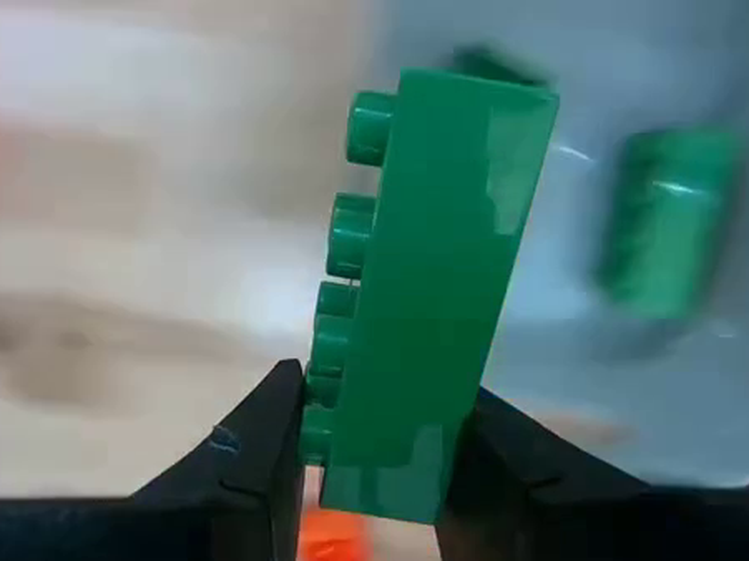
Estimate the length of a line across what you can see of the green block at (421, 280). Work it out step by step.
True size ≈ 6.5 cm
Edge pixels: (377, 515), (460, 74)
Apparent size = sqrt((460 - 377)^2 + (515 - 74)^2) = 449 px
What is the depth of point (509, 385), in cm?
23.3
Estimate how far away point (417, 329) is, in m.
0.075
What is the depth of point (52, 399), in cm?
26.3
